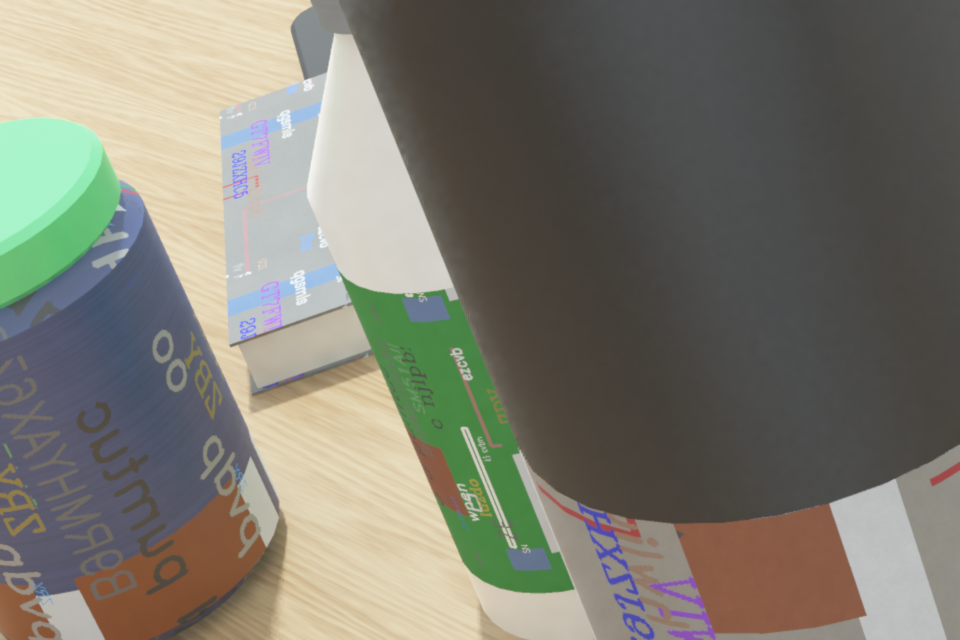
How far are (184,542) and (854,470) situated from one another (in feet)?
1.048

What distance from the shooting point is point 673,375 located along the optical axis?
37.6 centimetres

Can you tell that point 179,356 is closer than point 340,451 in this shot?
Yes

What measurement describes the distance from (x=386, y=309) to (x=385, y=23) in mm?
231

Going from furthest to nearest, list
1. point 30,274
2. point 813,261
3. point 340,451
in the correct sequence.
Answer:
point 340,451, point 30,274, point 813,261

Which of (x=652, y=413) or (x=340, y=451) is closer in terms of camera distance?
(x=652, y=413)

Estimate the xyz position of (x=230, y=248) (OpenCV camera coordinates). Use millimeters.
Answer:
(-72, -21, 810)

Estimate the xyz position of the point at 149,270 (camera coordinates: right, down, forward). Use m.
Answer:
(-0.078, -0.012, 0.660)

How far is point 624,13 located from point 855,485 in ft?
0.257

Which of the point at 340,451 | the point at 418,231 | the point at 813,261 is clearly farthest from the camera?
the point at 340,451

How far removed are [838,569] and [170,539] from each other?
0.309 m

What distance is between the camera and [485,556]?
0.631 meters

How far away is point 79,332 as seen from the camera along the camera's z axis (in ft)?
2.111

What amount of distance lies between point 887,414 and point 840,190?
3.5 centimetres

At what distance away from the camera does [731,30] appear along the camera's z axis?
13.68 inches

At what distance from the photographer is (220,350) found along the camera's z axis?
2.626 feet

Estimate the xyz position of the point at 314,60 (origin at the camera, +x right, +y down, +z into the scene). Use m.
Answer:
(-0.055, -0.086, 0.923)

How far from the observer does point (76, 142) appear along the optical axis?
2.176 feet

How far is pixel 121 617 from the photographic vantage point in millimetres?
677

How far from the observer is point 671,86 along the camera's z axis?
0.351 meters

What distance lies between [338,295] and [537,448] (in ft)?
1.196

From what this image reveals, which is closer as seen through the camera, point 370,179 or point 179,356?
point 370,179

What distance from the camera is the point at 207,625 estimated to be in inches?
27.11
